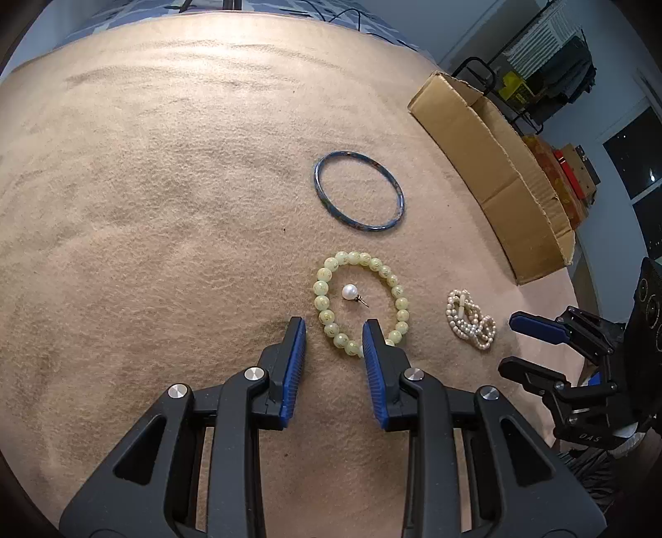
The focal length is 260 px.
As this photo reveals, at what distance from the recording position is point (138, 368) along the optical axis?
0.279 ft

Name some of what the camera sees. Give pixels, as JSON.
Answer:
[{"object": "blue bangle", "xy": [358, 189]}, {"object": "green bead bracelet", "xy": [361, 304]}]

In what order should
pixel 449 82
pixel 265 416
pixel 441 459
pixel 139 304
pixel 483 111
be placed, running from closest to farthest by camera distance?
pixel 441 459 < pixel 265 416 < pixel 139 304 < pixel 449 82 < pixel 483 111

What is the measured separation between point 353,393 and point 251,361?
56 millimetres

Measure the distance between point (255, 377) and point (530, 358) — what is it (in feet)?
0.919

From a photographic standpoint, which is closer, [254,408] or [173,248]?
[254,408]

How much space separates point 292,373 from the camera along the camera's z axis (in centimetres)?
8.1

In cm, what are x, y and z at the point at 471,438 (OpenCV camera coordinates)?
(4.4, 5.5, 5.6)

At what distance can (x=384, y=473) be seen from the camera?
10.9 cm

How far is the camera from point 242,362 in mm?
107

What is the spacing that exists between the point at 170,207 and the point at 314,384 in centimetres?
12.1

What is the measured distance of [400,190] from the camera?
7.43 inches

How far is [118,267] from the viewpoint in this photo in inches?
3.76

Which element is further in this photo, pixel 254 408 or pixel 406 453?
pixel 406 453

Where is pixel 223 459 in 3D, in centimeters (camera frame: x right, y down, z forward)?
(-2.5, 4.6, 4.2)

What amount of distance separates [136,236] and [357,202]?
0.455 ft

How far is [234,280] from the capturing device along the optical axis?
0.120 meters

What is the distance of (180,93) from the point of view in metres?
0.146
